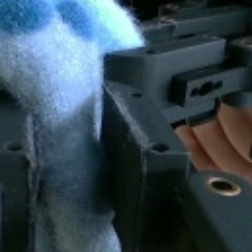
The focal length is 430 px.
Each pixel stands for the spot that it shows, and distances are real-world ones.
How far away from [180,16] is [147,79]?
0.06m

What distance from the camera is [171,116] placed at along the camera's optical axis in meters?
0.14

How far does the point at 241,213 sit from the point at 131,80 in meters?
0.07

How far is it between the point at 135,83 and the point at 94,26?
0.066 ft

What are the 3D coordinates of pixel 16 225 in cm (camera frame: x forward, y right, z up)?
(7.1, -1.9, -1.7)

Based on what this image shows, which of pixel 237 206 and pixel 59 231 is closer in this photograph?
pixel 237 206

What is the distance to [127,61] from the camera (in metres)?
0.12

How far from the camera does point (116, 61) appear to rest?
0.12m

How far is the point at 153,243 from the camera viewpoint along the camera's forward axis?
0.247ft

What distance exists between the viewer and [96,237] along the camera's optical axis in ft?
0.29

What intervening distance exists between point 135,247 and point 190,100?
67 mm

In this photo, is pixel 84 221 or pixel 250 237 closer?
pixel 250 237

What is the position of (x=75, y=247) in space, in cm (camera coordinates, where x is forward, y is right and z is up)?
(8.8, -1.1, -2.5)

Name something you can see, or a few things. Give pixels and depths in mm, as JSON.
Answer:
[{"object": "blue wool", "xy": [67, 121], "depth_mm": 86}]

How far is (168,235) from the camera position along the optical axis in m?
0.07

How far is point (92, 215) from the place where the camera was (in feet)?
0.29

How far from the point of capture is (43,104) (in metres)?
0.08
